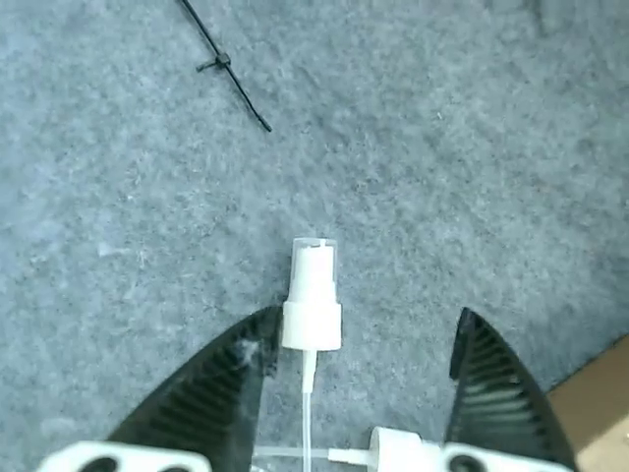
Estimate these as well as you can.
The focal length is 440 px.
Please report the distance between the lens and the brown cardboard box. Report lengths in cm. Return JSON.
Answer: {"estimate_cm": 15.7}
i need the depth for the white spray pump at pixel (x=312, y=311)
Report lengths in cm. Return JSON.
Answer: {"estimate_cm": 16.0}
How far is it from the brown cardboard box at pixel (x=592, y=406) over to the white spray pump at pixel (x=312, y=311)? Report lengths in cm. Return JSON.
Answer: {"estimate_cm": 10.5}
